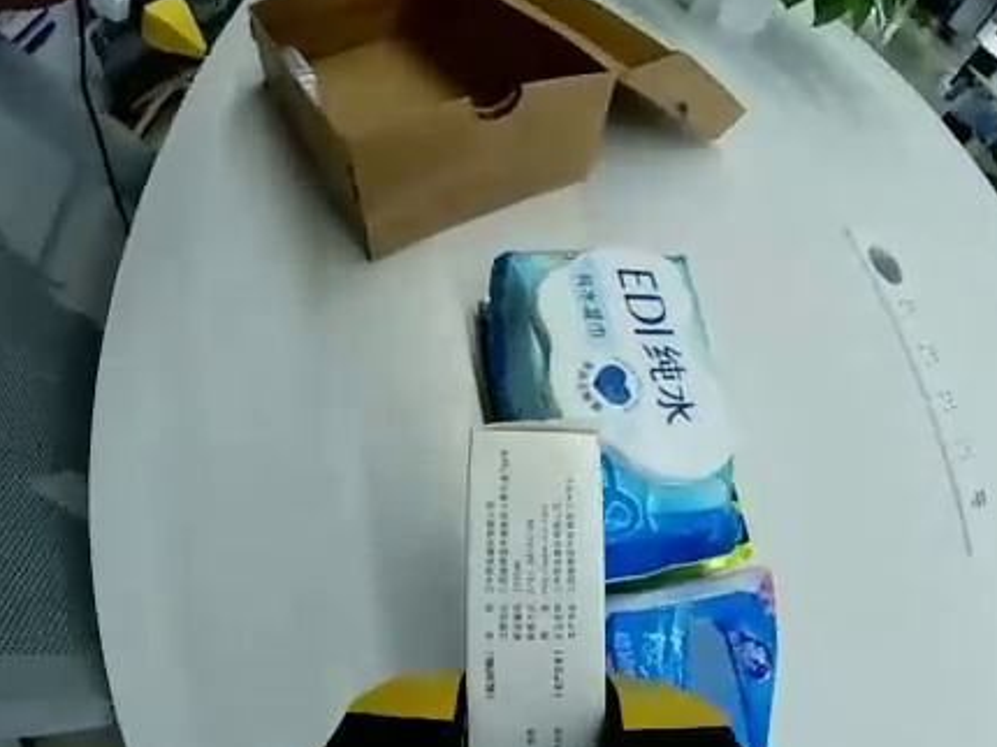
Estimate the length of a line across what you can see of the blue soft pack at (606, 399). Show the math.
Actual size ≈ 13.8 cm
Opposite edges: (575, 253), (645, 577)
Size in the image = √((645 - 575)² + (577 - 253)²) = 331 px
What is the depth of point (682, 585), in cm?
18.0
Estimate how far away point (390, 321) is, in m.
0.244
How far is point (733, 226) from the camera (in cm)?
30.4
